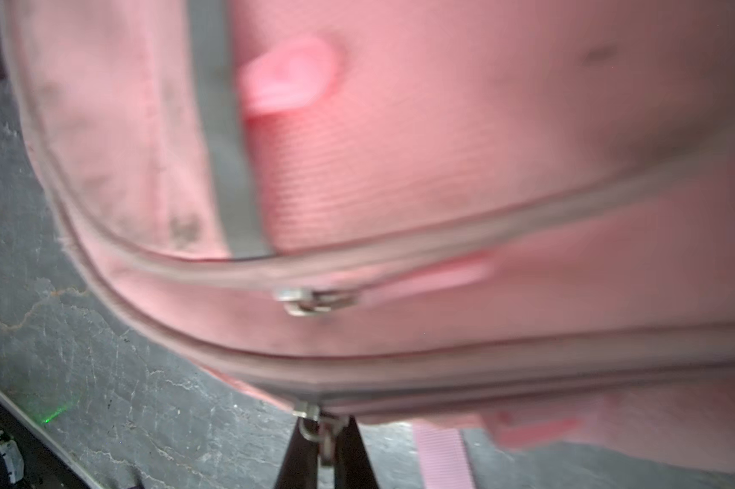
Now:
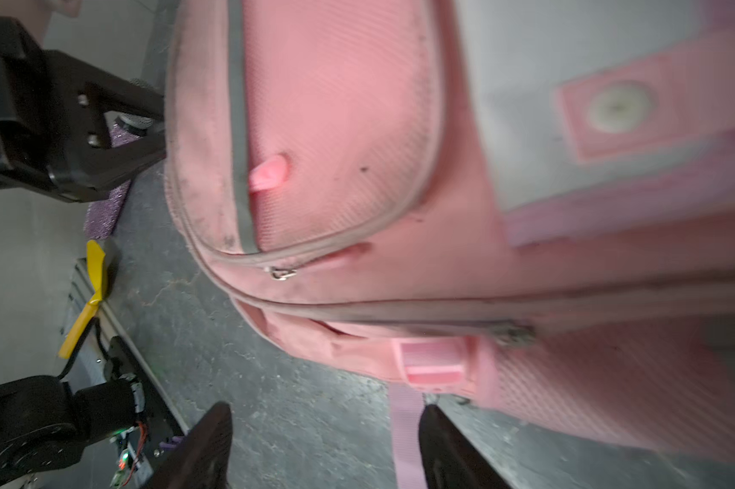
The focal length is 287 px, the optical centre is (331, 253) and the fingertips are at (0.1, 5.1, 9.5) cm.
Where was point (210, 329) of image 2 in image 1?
[125, 354]
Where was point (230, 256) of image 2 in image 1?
[186, 265]
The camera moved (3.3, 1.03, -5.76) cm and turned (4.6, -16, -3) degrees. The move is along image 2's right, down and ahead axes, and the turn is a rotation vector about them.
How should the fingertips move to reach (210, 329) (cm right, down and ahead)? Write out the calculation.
Same point in image 1: (125, 354)
Lens distortion: small
With the camera's turn undone = (125, 354) rotated by (-4.6, 16, 3) degrees = (220, 356)
Disparity in y = 356 - 329 = 27 px
Pixels from centre = 356 - 253 = 103 px
Depth = (focal length * move down - pixels from centre * move ahead) / disparity = (287 * 1.03 - 103 * (-5.76)) / 27 = (295.61 - (-593.28)) / 27 = 888.89 / 27 = 32.9 cm
Right of the camera: about -13.8 cm
Down from the camera: about 8.1 cm
From the fingertips = (right, down, depth) - fingertips = (-13.8, 8.1, 32.9) - (0.1, 5.1, 9.5) = (-13.9, 3.0, 23.4) cm
Would closing now pinch that exact spot? no
